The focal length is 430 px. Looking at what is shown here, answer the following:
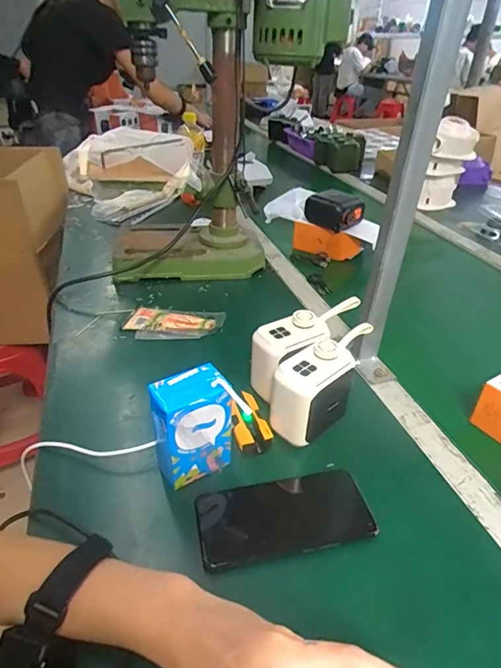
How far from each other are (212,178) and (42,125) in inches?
51.52

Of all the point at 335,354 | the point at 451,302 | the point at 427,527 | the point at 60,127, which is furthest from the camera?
the point at 60,127

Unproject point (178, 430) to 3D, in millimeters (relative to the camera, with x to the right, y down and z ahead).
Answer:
(-63, 84, 378)

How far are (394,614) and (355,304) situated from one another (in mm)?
326

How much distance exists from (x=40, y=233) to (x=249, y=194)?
2.492ft

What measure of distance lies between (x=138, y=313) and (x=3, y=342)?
28.36 inches

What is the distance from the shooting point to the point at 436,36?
15.38 inches

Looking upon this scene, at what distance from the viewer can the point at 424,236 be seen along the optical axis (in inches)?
48.94

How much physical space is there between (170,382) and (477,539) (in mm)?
312

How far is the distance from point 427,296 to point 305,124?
3.297ft

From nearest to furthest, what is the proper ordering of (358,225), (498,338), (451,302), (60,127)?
(358,225)
(498,338)
(451,302)
(60,127)

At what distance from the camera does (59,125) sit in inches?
68.97

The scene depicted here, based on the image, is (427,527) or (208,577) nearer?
(208,577)

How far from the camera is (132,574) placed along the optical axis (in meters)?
0.31

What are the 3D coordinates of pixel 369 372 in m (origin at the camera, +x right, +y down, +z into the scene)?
(0.160, 0.051, 0.585)

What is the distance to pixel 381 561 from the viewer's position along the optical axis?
1.215 ft

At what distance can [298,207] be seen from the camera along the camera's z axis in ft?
3.29

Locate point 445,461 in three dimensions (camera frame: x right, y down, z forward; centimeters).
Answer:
(20.9, 13.6, 46.4)

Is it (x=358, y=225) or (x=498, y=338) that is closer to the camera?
(x=358, y=225)

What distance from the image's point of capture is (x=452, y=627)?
0.33 metres

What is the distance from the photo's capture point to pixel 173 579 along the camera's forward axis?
11.96 inches

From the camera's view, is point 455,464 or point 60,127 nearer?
point 455,464

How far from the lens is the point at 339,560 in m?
0.37
